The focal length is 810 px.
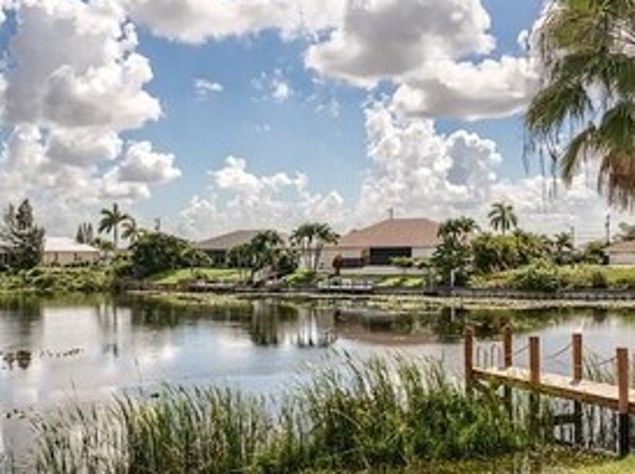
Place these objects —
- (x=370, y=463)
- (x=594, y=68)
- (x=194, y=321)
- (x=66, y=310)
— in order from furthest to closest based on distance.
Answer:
1. (x=66, y=310)
2. (x=194, y=321)
3. (x=370, y=463)
4. (x=594, y=68)

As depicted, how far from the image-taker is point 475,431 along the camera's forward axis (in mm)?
13000

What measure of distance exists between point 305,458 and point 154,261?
6834cm

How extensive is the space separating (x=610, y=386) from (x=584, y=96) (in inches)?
296

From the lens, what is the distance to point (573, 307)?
158 feet

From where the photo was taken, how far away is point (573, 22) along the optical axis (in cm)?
1005

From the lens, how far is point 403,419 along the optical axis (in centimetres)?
1290

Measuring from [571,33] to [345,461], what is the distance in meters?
6.82

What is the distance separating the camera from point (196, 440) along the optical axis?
39.0ft

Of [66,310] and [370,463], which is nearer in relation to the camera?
[370,463]

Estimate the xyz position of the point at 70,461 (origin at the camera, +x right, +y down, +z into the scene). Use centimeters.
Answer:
(-371, 338, 1205)

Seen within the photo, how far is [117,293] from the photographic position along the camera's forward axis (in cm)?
7014

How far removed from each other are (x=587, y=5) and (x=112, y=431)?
956 cm

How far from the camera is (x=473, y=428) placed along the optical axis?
511 inches

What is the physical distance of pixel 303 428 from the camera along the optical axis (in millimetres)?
13298

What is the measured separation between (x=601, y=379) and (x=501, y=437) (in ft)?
17.1

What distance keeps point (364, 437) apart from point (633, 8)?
7063mm

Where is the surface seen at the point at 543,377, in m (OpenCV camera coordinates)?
(4.65, 2.93, 17.01)

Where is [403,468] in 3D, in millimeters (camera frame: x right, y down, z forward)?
(1273, 3465, 12167)

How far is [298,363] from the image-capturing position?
26.0 metres

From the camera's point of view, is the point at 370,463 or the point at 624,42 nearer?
the point at 624,42

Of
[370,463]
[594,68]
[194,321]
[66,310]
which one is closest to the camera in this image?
[594,68]

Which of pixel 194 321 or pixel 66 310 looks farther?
pixel 66 310
